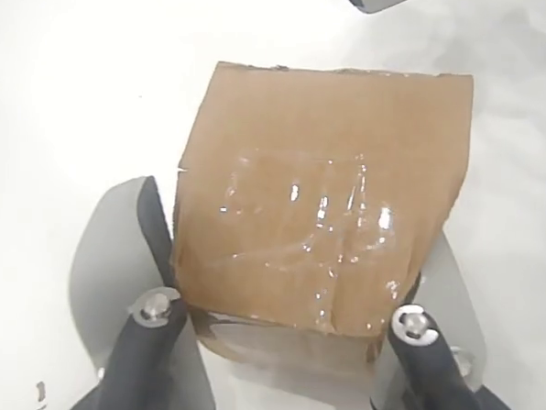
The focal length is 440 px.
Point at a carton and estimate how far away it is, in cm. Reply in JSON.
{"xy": [322, 181], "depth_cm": 11.5}
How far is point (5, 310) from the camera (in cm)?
20.2
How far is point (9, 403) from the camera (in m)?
0.181
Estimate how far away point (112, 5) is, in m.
0.312
